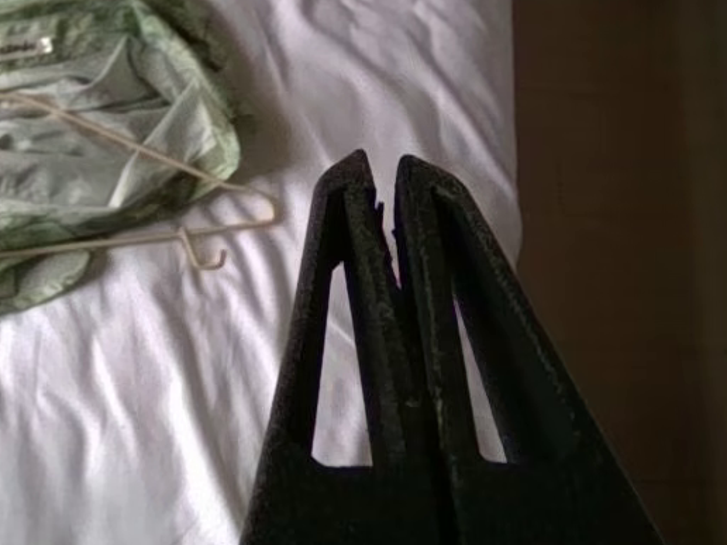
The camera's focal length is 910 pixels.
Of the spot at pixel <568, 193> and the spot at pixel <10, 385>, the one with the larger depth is the spot at pixel <568, 193>.
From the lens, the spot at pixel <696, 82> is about 1553 mm away.
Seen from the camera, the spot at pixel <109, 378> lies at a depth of 589 mm.
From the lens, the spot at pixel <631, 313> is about 1480 mm away.
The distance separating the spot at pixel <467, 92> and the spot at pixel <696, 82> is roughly 982 mm.
